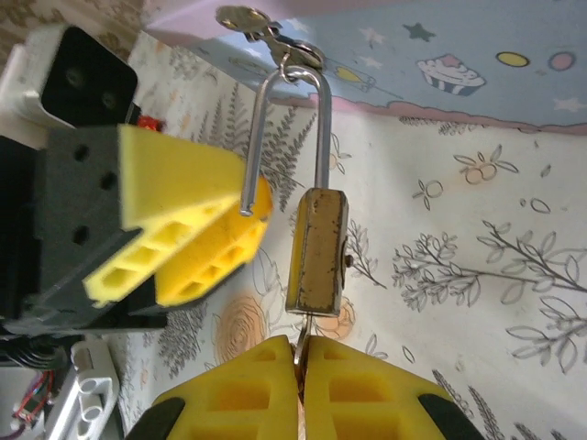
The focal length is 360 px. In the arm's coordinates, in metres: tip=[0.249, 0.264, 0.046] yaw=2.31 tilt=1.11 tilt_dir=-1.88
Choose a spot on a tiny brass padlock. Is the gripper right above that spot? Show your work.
Tiny brass padlock: at (316, 252)
Where the gripper would land: (376, 361)
Offset right in the image ≈ 0.023 m (measured parallel to the ground, though from here the point appears left of the landing spot)
Offset up in the image ≈ 0.017 m
Image right, in the arm's axes = (cos(yaw), sin(yaw)) = (cos(2.31), sin(2.31)) = (-0.674, 0.739)
Image up, in the arm's axes = (-sin(yaw), cos(yaw)) = (-0.739, -0.674)
Move = offset right × image right + offset up × image up = 0.023 × (-0.674, 0.739) + 0.017 × (-0.739, -0.674) = (-0.028, 0.006) m
New position = tip + move = (0.249, 0.264) + (-0.028, 0.006) = (0.221, 0.270) m
Distance to move = √((-0.028)² + 0.006²) = 0.029 m
Lined up (within 0.02 m)? 0.029 ≥ 0.02, so no
